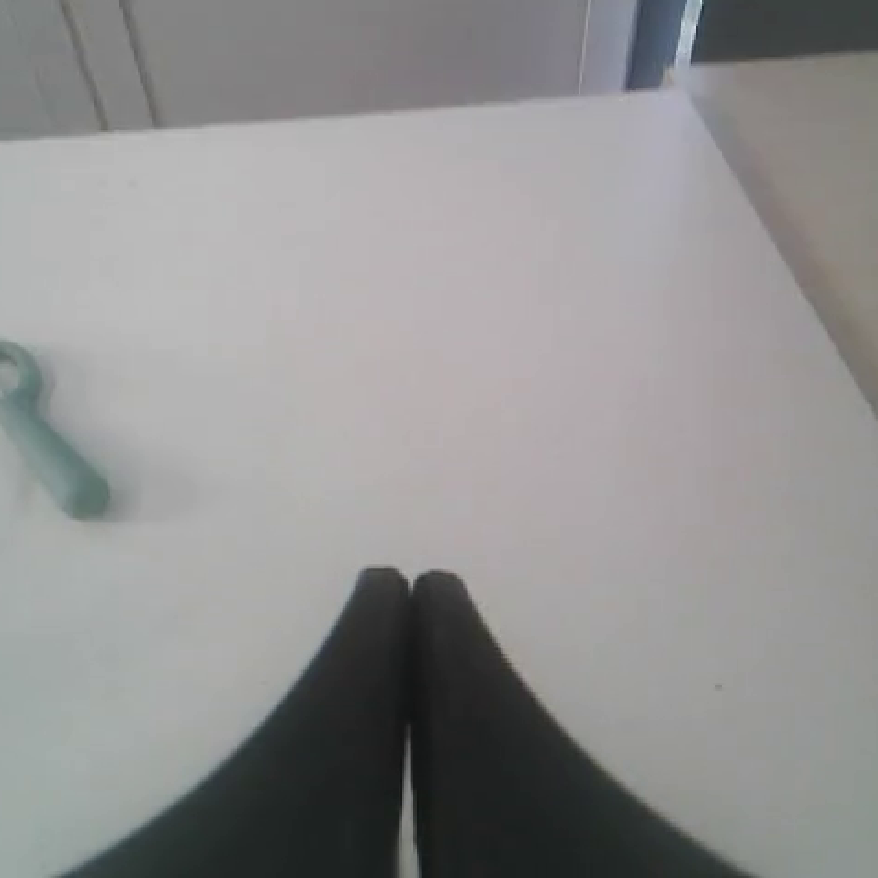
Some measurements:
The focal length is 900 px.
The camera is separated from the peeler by 44.4cm.
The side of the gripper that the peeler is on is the left.
